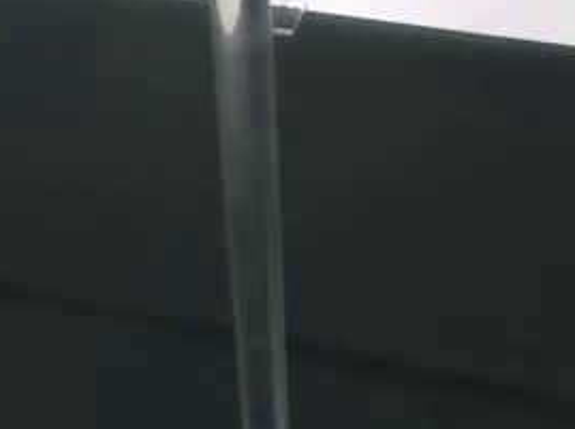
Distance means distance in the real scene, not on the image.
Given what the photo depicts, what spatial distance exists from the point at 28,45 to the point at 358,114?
0.209 m

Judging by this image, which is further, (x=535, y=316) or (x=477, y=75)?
(x=477, y=75)

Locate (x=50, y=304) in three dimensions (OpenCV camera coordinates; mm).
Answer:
(-107, 41, 585)

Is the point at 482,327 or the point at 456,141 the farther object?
the point at 456,141

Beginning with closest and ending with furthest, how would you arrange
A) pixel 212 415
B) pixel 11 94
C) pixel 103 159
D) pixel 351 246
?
pixel 212 415, pixel 351 246, pixel 103 159, pixel 11 94

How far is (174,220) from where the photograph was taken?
64.3 centimetres

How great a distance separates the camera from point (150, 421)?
525 mm

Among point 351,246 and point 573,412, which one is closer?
point 573,412

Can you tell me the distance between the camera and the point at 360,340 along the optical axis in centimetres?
57.5

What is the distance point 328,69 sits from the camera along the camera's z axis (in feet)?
2.573

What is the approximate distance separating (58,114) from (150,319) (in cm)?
19.1

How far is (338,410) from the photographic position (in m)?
0.537

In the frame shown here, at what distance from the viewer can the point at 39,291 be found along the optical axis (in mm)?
592

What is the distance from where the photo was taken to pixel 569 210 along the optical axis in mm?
667

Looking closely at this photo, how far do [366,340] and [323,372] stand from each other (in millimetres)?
30

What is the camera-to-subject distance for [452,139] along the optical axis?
720mm

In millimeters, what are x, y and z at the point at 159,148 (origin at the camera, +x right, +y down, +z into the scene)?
(-69, -36, 699)

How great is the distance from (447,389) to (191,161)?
8.28 inches

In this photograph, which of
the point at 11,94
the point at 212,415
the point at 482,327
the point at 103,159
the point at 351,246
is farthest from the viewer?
the point at 11,94

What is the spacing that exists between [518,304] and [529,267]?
0.030 meters

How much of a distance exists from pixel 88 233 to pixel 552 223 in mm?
230

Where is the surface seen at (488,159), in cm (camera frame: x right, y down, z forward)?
(10.8, -3.0, 70.5)

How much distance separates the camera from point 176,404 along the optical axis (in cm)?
53.4
